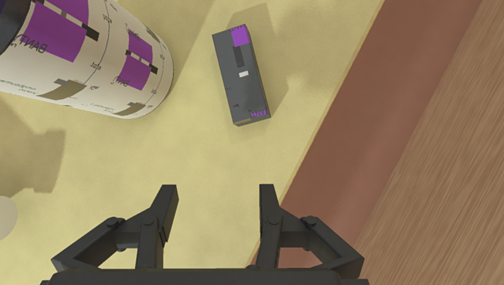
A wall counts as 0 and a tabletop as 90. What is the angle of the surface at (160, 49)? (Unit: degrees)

0 degrees

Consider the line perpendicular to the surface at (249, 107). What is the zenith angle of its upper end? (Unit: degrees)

0 degrees

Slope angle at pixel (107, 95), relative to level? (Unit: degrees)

90 degrees

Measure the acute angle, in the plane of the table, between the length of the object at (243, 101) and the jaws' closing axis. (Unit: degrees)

76 degrees

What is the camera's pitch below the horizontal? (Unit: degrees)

79 degrees

